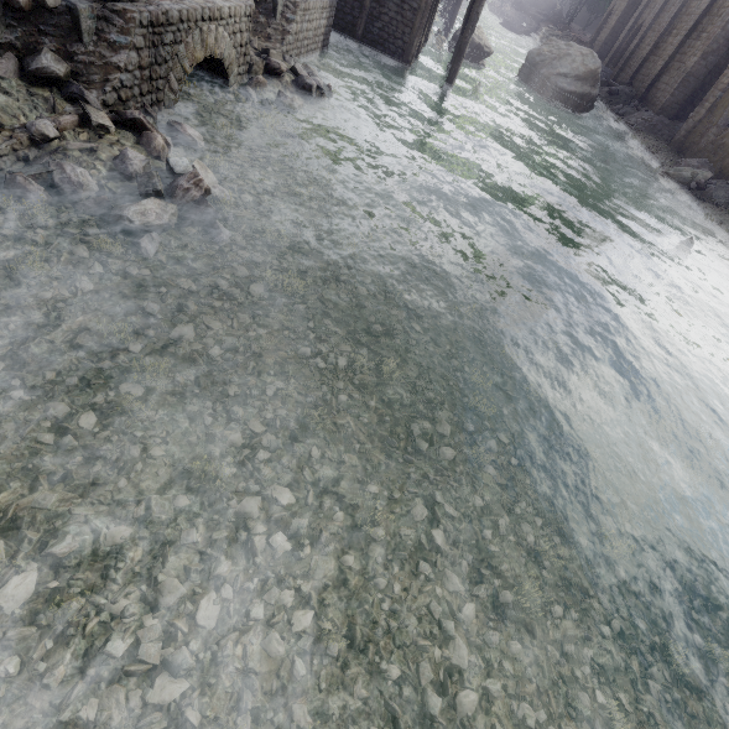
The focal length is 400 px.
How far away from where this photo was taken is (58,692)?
2.74m

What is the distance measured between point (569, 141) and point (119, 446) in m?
29.2

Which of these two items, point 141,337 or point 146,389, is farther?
point 141,337

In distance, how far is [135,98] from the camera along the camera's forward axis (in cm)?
712

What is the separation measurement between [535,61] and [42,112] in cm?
4051

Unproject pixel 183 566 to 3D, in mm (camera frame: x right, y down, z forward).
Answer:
(-1596, 1786, 3484)

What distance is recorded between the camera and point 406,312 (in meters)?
7.16

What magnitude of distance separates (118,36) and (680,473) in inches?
474

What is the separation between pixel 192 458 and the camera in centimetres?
411

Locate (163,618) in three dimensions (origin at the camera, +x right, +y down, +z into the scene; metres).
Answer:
(-1.64, 2.07, 3.21)

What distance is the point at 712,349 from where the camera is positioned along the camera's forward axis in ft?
36.9

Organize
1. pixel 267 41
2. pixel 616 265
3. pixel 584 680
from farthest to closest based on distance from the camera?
1. pixel 616 265
2. pixel 267 41
3. pixel 584 680

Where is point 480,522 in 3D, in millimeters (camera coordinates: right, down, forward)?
(1469, 2000, 4945)

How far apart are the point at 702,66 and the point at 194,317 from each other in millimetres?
40775

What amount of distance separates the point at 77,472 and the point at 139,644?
1.58m

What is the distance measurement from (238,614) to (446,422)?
3557mm

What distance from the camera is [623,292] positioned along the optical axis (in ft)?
38.9

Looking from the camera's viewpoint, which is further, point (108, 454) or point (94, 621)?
point (108, 454)

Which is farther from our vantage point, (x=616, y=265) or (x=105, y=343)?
(x=616, y=265)

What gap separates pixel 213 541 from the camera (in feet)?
12.1

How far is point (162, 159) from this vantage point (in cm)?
671

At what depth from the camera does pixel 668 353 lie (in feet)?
32.9

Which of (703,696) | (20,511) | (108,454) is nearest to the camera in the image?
(20,511)
